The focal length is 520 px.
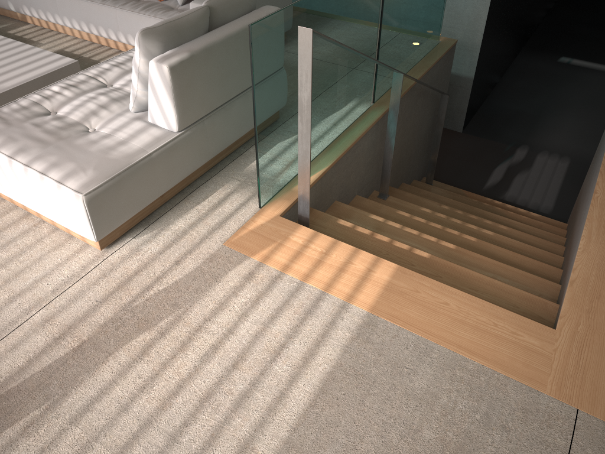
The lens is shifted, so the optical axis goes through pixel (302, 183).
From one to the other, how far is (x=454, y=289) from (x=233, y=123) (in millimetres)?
1495

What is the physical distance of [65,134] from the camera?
257 centimetres

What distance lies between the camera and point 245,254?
2467 millimetres

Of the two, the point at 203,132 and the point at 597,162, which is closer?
the point at 203,132

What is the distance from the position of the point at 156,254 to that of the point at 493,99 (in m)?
5.73

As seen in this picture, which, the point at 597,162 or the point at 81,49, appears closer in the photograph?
the point at 597,162

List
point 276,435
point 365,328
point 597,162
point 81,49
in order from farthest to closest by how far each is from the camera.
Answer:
point 81,49
point 597,162
point 365,328
point 276,435

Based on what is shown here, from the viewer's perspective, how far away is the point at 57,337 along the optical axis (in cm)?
209

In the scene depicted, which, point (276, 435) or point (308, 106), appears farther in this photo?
point (308, 106)

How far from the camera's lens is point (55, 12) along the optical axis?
4.53 meters

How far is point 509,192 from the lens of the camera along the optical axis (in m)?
5.33

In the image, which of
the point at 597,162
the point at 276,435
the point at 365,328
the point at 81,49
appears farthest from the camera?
the point at 81,49

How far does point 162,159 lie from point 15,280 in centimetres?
84

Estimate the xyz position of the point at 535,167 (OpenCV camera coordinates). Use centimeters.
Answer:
(254, -17, 569)

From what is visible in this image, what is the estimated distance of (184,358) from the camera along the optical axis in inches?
79.1

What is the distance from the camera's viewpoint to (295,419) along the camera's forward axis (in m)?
1.82

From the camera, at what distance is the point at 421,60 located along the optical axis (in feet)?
14.1

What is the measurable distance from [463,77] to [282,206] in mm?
3927

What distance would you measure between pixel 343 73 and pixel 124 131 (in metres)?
1.29

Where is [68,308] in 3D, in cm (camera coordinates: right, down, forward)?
(-99, 53, 220)

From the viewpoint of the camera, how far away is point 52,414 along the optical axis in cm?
183

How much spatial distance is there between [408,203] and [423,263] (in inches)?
48.3

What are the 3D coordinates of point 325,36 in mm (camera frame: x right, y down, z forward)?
(98, -630, 2251)
